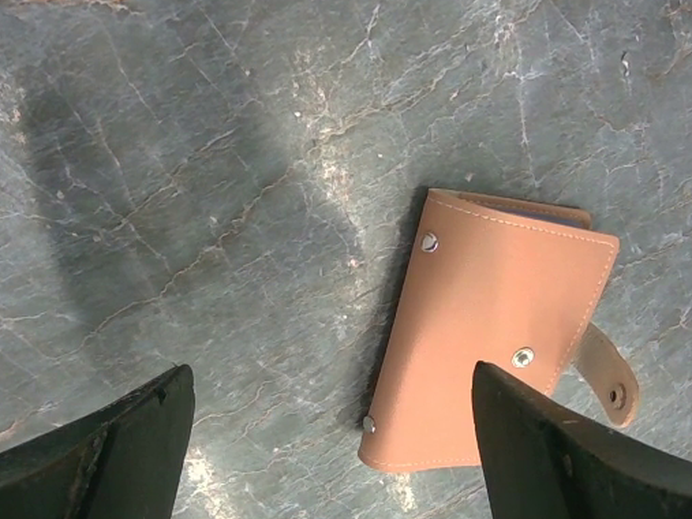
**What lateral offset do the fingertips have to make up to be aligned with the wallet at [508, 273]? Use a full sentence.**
The lateral shift required before the jaws line up with the wallet at [508, 273] is 6.0 centimeters to the right.

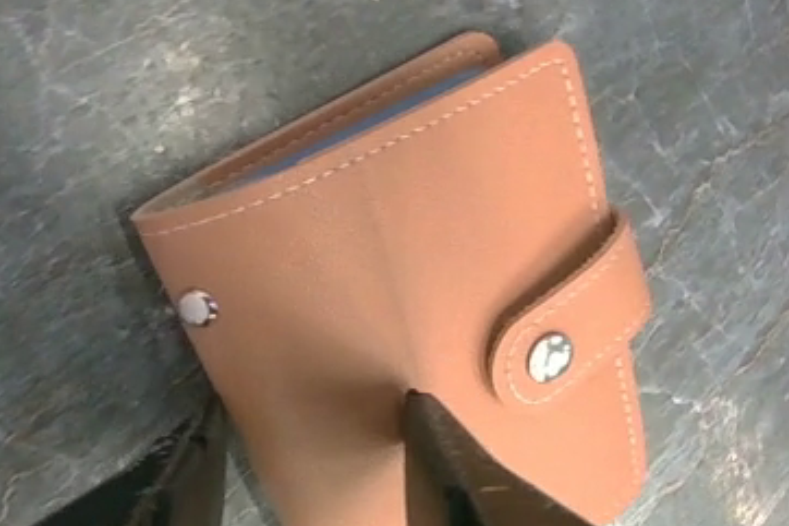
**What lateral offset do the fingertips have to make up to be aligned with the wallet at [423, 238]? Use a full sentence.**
The lateral shift required before the jaws line up with the wallet at [423, 238] is 1.9 centimeters to the right.

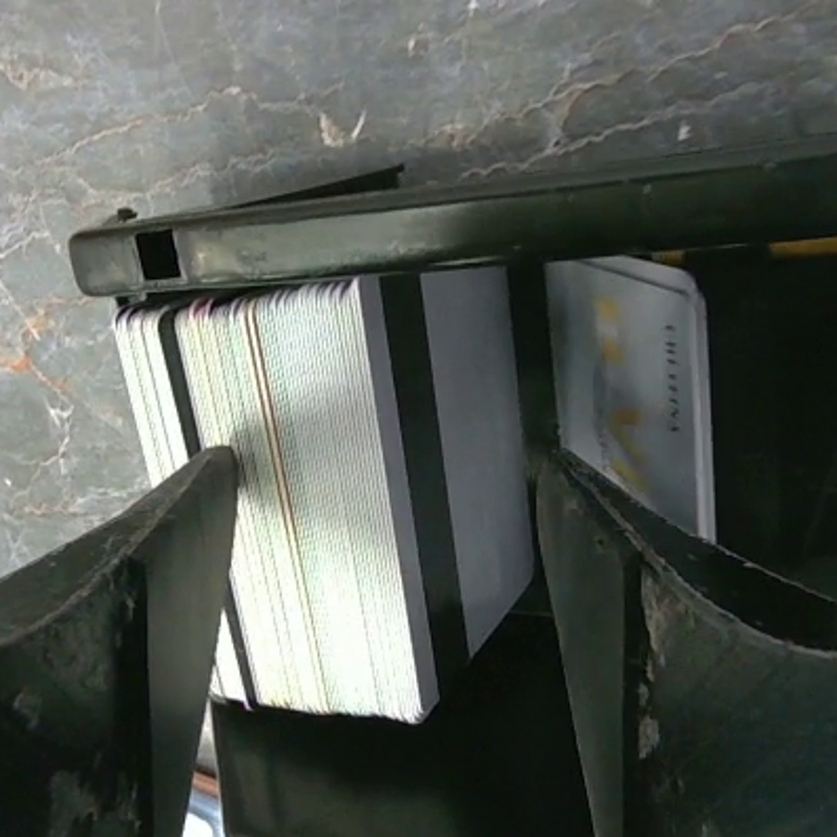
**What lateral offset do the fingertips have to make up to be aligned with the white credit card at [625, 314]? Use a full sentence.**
The lateral shift required before the jaws line up with the white credit card at [625, 314] is 4.2 centimeters to the right.

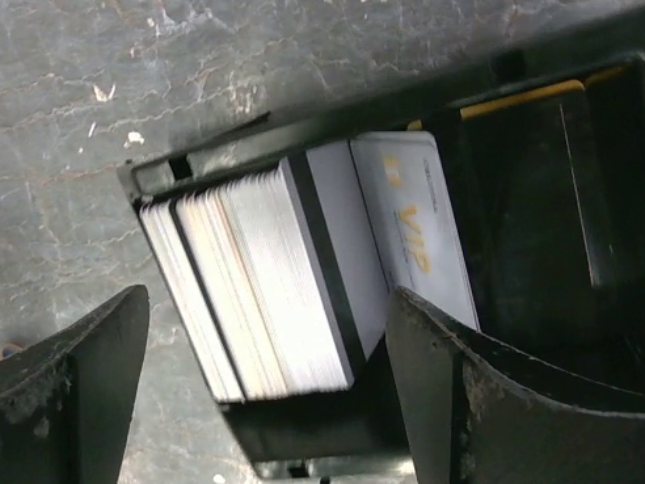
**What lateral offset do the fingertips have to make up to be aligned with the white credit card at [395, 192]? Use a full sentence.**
The lateral shift required before the jaws line up with the white credit card at [395, 192] is 4.9 centimeters to the right.

